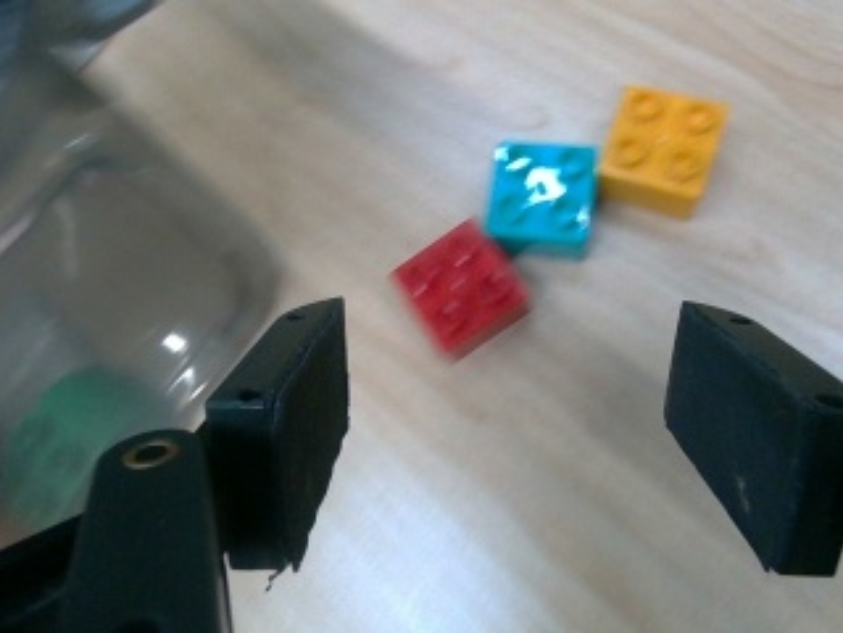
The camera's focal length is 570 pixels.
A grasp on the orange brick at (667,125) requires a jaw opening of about 3cm.
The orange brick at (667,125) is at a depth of 17cm.
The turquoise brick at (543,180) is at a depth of 18cm.
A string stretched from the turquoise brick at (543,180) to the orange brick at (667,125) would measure 4cm.
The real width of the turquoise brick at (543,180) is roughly 3cm.
